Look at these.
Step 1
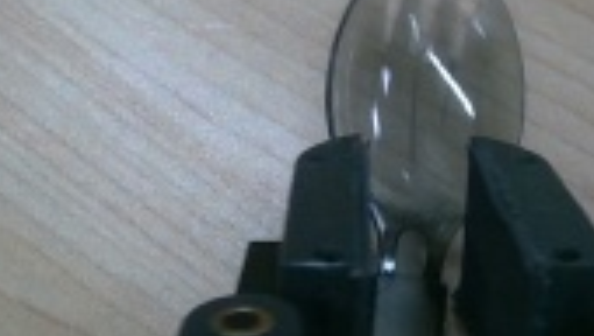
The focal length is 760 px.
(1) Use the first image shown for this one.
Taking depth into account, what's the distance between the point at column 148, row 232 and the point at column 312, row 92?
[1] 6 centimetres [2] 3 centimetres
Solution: 2
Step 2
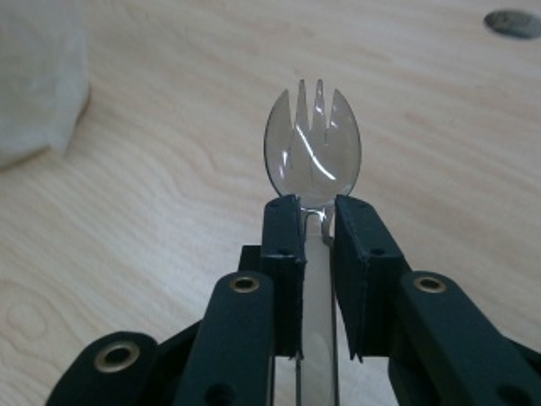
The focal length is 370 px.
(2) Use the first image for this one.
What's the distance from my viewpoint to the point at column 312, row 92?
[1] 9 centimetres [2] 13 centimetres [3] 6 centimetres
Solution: 2
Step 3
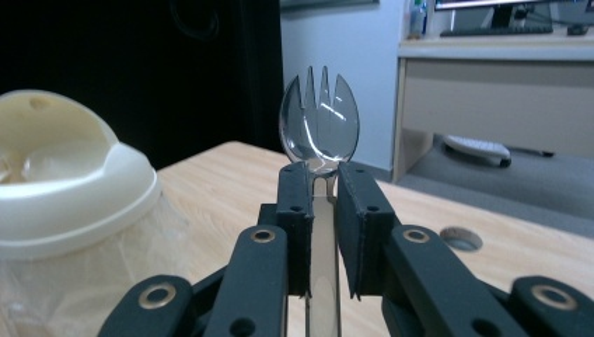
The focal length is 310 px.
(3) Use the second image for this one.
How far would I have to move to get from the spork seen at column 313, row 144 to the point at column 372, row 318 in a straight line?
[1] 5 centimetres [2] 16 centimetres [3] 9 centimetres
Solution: 3
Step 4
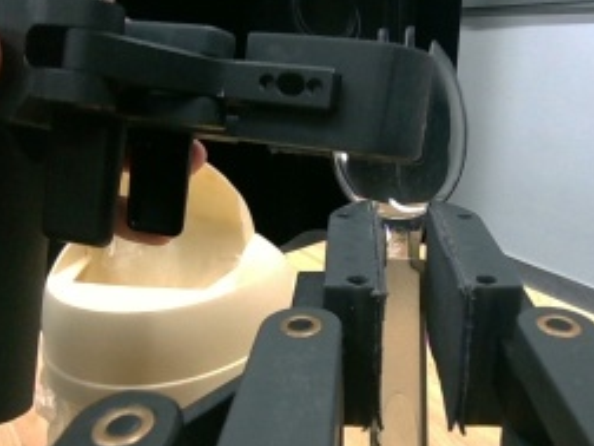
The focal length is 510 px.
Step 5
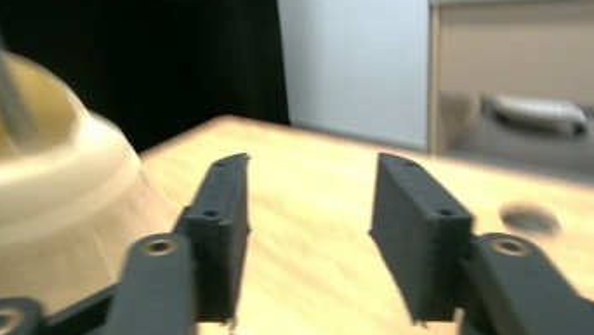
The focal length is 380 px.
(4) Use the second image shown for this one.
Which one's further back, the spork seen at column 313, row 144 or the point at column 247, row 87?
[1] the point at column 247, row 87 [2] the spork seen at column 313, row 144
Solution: 1
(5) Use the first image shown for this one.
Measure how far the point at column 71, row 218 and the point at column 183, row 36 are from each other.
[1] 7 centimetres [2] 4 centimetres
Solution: 2
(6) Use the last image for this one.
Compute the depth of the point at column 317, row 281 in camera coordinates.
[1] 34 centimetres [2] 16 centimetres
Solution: 1
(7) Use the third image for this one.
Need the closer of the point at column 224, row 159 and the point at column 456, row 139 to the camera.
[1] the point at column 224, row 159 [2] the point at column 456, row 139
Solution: 1
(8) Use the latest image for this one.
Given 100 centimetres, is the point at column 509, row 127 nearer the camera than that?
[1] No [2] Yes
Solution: 1
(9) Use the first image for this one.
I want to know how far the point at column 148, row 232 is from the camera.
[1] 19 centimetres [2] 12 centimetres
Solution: 2
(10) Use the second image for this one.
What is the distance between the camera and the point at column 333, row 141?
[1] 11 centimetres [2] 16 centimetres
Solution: 2
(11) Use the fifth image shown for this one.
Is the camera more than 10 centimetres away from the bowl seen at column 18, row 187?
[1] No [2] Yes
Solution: 2
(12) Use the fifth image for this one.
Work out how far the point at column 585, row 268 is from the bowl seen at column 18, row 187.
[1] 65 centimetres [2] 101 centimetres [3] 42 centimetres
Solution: 3
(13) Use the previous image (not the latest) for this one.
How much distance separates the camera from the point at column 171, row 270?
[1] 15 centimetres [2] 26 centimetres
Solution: 2
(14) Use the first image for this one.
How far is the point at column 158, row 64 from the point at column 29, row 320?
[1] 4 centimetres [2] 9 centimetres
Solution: 1
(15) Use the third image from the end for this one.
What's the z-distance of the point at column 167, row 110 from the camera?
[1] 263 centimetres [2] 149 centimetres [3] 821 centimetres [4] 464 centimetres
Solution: 2
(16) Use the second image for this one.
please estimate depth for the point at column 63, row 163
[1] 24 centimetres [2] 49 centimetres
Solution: 1
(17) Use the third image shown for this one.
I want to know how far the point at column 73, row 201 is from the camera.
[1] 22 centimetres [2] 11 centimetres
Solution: 1
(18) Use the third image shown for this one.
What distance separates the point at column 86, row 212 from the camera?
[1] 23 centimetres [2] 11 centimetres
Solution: 1
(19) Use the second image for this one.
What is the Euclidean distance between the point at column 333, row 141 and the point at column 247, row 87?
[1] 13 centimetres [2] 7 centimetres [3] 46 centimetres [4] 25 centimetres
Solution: 1
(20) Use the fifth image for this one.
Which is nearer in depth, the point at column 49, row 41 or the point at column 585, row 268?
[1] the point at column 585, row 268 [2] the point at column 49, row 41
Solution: 1
